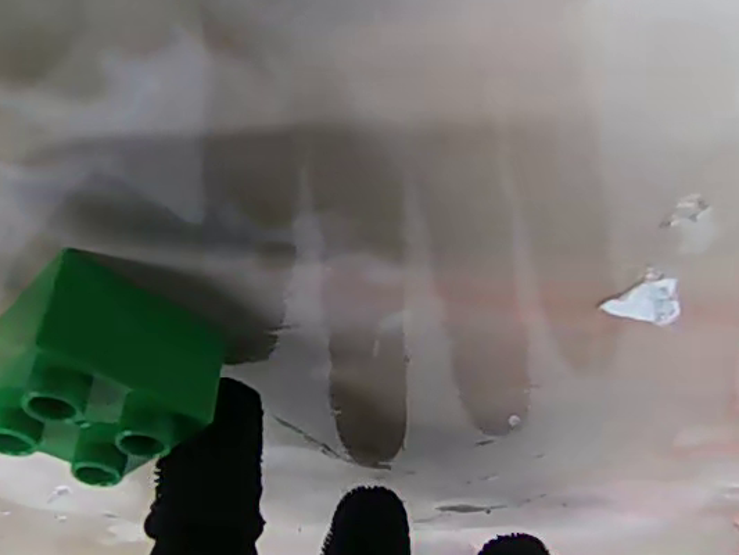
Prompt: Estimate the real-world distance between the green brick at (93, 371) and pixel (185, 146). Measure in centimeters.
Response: 3.7 centimeters.

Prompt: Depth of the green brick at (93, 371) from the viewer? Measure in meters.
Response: 0.112 meters.

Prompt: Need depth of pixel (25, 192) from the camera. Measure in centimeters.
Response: 11.1 centimeters.

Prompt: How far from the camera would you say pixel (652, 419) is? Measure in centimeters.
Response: 16.5 centimeters.

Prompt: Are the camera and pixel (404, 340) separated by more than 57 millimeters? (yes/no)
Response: Yes.

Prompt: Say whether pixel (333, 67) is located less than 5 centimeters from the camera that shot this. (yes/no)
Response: No.

